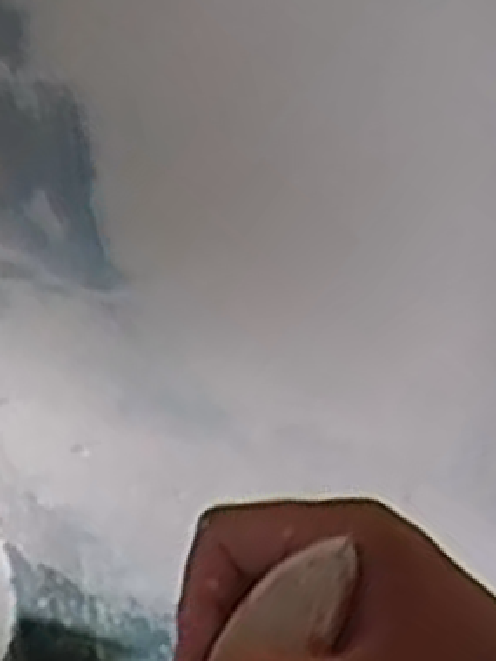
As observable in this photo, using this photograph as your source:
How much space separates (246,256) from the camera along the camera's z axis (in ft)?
2.04

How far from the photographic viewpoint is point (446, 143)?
1.740 ft

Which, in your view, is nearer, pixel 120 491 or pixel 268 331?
pixel 268 331

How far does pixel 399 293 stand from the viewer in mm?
610

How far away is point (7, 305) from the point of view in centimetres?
73.3

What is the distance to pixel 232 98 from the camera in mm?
552

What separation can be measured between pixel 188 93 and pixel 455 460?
0.823 feet

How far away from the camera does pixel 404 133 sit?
0.53 meters

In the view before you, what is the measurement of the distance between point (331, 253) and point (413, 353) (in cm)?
6.9

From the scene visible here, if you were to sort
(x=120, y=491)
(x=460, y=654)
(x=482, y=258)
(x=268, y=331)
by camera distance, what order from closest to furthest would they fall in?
(x=460, y=654) → (x=482, y=258) → (x=268, y=331) → (x=120, y=491)

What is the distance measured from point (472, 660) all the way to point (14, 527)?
66.8cm

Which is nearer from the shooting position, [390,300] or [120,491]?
[390,300]

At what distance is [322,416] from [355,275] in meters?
0.11

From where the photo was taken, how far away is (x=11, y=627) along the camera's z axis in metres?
1.10

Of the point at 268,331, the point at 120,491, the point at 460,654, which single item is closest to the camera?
the point at 460,654

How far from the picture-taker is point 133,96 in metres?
0.57

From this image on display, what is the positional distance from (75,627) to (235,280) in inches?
22.44

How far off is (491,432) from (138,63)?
255 mm

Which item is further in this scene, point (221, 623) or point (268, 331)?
point (268, 331)

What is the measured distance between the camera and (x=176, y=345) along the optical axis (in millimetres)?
693

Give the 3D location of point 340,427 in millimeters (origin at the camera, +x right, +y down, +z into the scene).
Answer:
(48, 51, 699)

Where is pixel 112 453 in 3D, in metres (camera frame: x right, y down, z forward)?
(-0.086, 0.078, 0.827)

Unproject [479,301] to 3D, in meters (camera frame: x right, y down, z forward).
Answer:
(0.102, -0.012, 0.594)
